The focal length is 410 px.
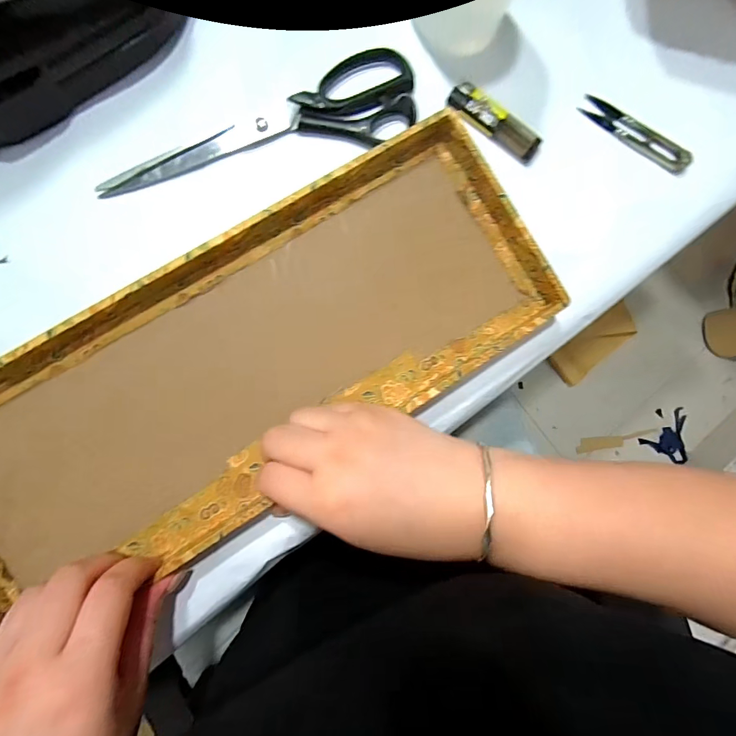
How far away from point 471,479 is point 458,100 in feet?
0.950

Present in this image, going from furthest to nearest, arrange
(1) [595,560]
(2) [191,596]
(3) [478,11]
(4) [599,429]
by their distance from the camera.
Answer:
(4) [599,429] → (3) [478,11] → (2) [191,596] → (1) [595,560]

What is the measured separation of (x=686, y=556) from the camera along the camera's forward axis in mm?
214

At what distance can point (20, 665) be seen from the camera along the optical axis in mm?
193

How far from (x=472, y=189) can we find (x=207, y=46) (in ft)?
0.748

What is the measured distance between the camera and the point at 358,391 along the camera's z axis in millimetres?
302

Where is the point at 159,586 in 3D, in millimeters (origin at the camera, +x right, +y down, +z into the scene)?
(-132, 138, 258)

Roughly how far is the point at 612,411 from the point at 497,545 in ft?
3.501

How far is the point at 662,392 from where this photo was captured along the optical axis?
1120 millimetres

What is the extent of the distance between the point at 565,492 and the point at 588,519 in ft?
0.052

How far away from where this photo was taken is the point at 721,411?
115.0 cm

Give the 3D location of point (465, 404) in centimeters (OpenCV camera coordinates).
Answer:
(7.7, 2.9, 32.1)

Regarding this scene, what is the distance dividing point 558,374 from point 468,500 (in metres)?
0.980

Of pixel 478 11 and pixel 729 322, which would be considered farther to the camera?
pixel 729 322

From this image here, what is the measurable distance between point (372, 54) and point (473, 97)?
3.31 inches

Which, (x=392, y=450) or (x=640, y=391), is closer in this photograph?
(x=392, y=450)

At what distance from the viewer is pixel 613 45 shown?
36.2cm

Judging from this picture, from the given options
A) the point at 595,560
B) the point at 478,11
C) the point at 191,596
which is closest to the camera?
the point at 595,560

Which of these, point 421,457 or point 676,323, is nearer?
point 421,457

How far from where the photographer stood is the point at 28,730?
0.603ft

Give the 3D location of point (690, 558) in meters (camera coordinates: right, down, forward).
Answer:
(0.169, 0.100, 0.213)

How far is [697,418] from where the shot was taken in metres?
1.139

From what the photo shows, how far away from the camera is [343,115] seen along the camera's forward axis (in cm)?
31.2
